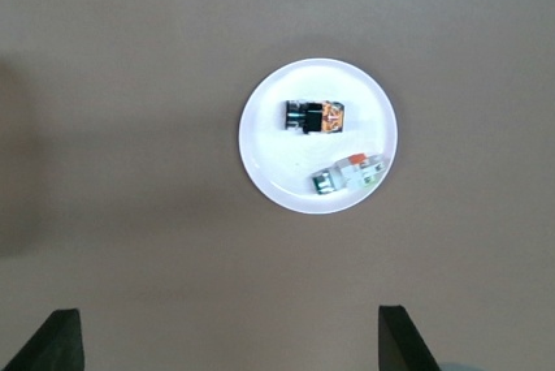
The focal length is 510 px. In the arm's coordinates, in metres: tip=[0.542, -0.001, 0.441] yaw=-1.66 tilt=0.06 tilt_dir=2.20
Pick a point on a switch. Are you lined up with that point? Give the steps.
Switch: at (350, 172)
Going straight down, the gripper lands at: (266, 125)
Error right in the picture ≈ 0.096 m
Error up in the picture ≈ -0.052 m
Picture right, in the arm's axes = (cos(yaw), sin(yaw)) = (cos(-1.66), sin(-1.66)) = (-0.089, -0.996)
Picture up, in the arm's axes = (-sin(yaw), cos(yaw)) = (0.996, -0.089)
Move = error right × picture right + error up × picture up = 0.096 × (-0.089, -0.996) + (-0.052) × (0.996, -0.089) = (-0.060, -0.091) m
Target = tip + move = (0.542, -0.001) + (-0.060, -0.091) = (0.482, -0.092) m
Distance to move = √((-0.060)² + (-0.091)²) = 0.109 m
Lined up (within 0.02 m)? 0.109 ≥ 0.02, so no
